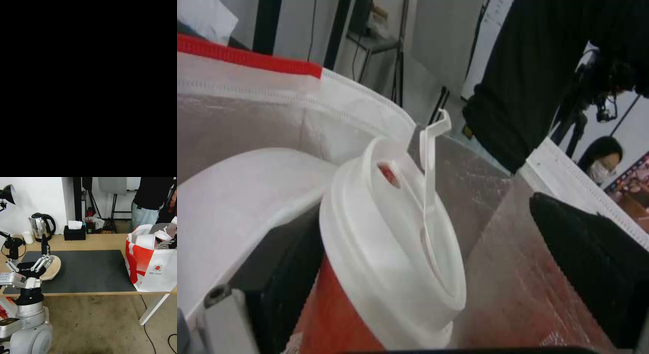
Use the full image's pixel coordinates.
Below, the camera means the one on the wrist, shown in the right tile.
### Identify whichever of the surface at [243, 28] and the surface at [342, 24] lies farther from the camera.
The surface at [342, 24]

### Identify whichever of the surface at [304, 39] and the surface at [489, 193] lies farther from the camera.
The surface at [304, 39]

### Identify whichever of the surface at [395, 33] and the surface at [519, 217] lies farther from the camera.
The surface at [395, 33]

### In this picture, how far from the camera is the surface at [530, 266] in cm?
Roughly 18.6cm

